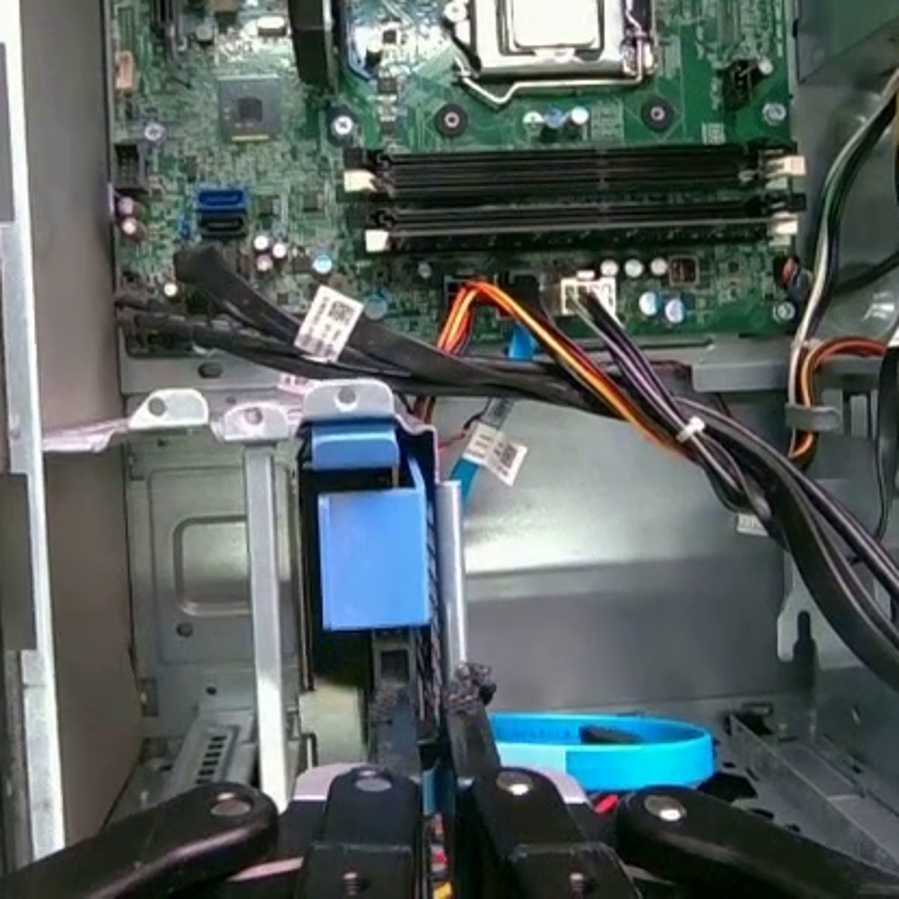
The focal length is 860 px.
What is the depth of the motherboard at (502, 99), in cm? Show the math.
True size ≈ 24.4 cm
Edge pixels: (113, 99), (789, 99)
Size in pixels = 789 − 113 = 676 px
Distance = focal length × true size / size in pixels = 860 × 24.4 / 676 = 31.0 cm
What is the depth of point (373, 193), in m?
0.296
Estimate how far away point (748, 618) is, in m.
0.330
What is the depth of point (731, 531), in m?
0.330
